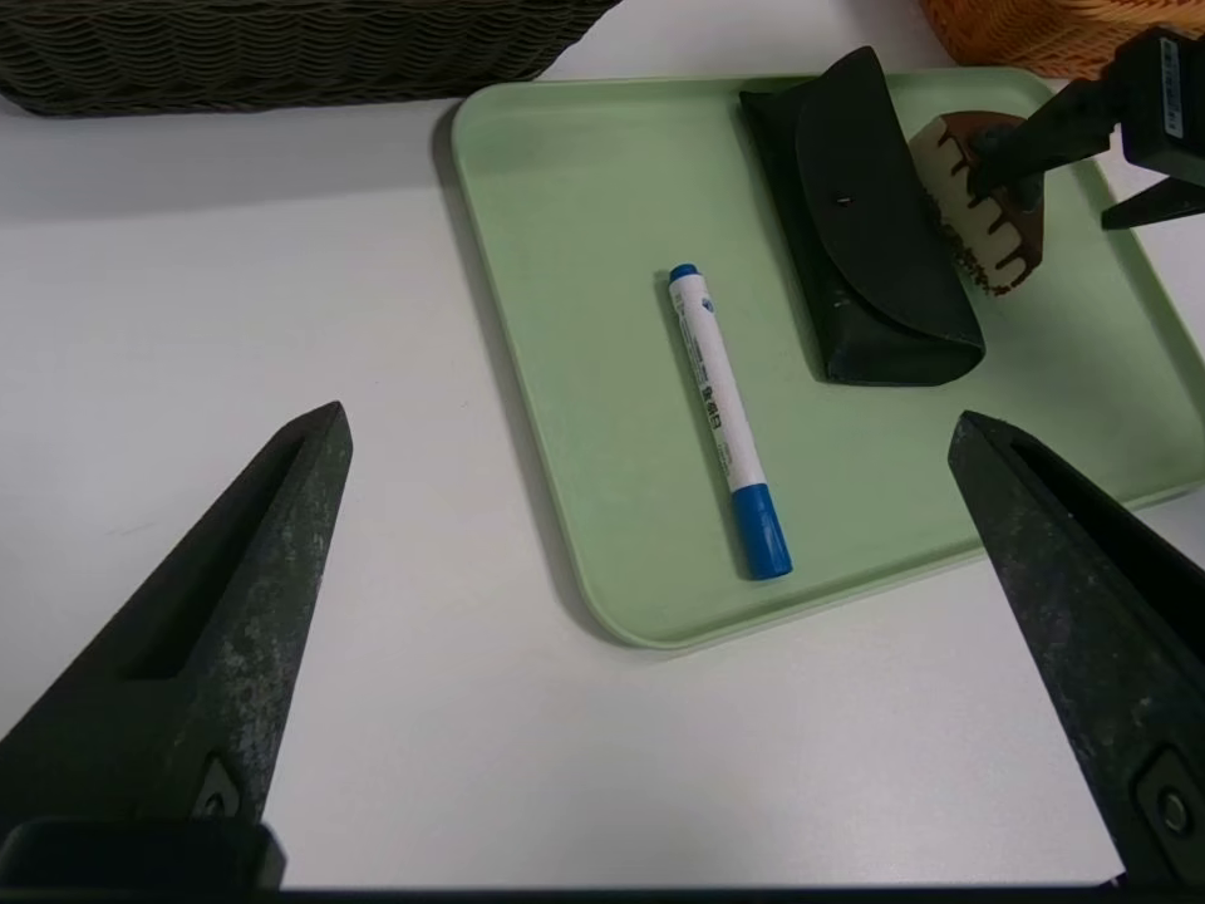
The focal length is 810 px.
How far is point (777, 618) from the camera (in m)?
0.320
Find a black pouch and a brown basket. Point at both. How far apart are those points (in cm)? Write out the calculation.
Black pouch: at (872, 259), depth: about 37.2 cm
Brown basket: at (87, 58), depth: about 29.3 cm
Offset in the image plane: about 31.9 cm
Depth offset = 37.2 - 29.3 = 7.9 cm
Distance = sqrt(offset in the image plane^2 + depth offset^2) = sqrt(31.9^2 + 7.9^2) = 32.9 cm
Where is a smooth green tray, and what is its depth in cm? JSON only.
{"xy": [605, 165], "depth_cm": 39.3}
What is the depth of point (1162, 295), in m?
0.453
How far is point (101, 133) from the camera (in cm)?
33.3
